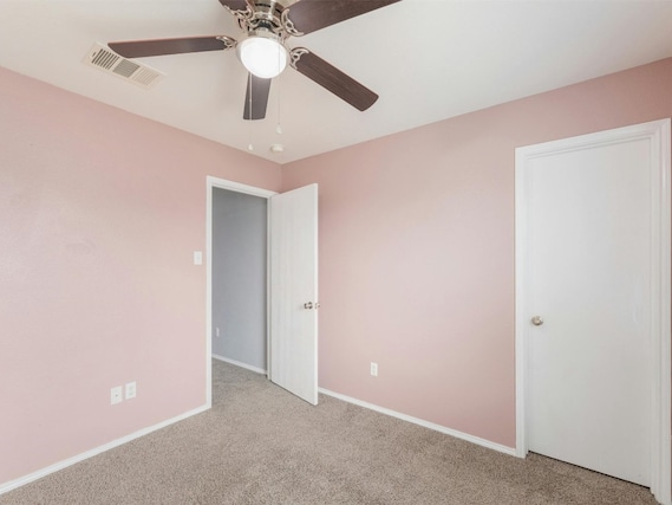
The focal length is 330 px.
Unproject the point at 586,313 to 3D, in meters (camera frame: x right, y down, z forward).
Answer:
(1.53, 0.38, 2.02)

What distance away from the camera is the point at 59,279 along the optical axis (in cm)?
203

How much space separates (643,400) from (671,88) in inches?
67.5

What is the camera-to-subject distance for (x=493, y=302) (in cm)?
226

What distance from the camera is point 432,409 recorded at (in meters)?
2.53

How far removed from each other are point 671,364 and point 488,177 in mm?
1427

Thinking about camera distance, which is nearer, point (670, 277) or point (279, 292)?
point (670, 277)

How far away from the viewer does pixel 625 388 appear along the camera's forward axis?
1.91m

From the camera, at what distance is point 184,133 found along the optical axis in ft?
8.81

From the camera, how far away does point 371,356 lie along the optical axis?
287 centimetres

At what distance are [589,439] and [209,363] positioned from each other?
2793mm

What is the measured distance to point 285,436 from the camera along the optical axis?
7.81ft

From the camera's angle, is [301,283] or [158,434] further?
[301,283]

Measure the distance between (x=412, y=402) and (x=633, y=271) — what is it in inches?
67.3

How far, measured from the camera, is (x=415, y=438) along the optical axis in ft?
7.86

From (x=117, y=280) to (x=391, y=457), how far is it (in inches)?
87.9

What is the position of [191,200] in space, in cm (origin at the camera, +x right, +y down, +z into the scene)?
(-121, -44, 272)

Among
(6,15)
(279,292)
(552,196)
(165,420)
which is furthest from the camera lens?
(279,292)

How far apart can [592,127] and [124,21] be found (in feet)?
8.42

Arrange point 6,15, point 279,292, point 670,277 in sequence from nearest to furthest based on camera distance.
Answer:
point 6,15, point 670,277, point 279,292

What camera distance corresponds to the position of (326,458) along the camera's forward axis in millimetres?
2136

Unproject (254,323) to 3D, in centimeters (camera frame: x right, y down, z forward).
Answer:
(-96, 83, 382)

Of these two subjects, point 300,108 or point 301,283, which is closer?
point 300,108
